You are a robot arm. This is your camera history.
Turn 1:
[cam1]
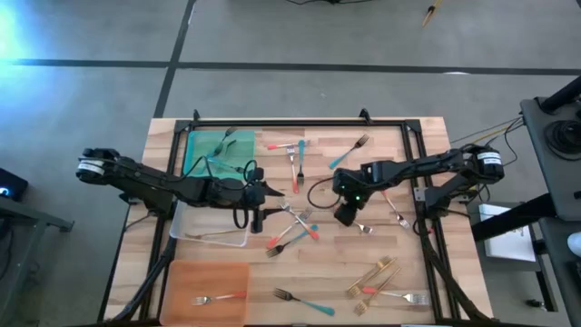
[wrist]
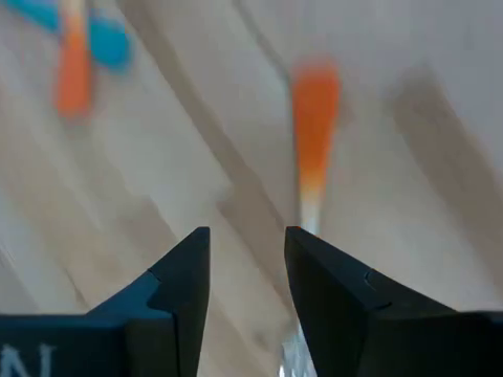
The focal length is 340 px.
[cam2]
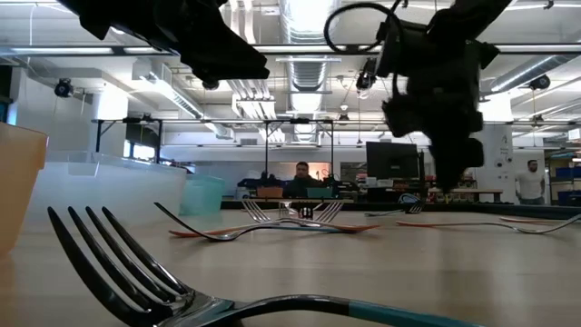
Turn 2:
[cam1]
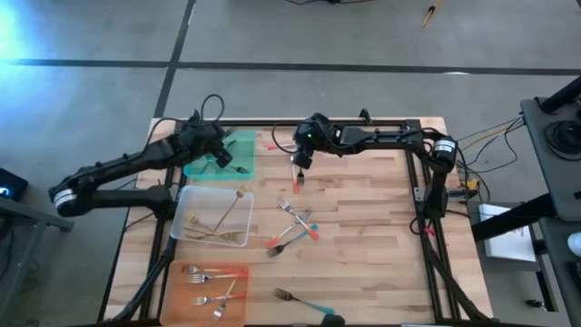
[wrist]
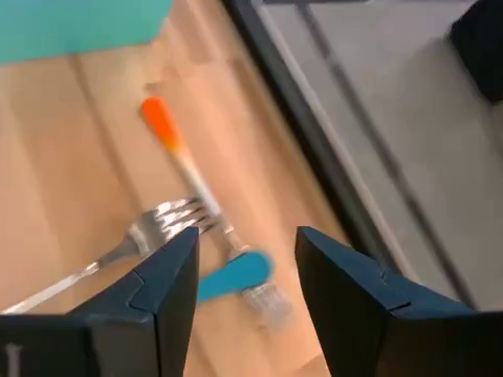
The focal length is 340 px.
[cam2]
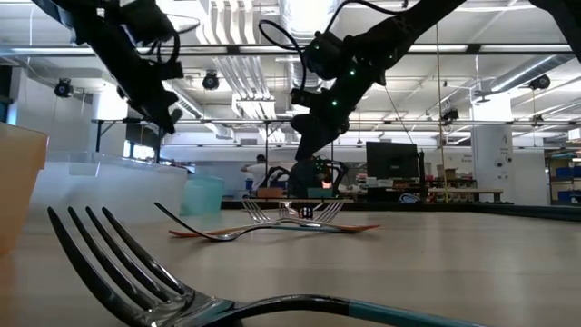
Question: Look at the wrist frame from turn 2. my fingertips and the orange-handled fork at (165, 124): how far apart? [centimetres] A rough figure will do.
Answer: 15 cm

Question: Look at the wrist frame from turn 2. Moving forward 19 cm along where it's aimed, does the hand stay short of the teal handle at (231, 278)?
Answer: No

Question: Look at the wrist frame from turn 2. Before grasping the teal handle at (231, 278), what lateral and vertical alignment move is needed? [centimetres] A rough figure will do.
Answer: Left by 1 cm, then down by 7 cm

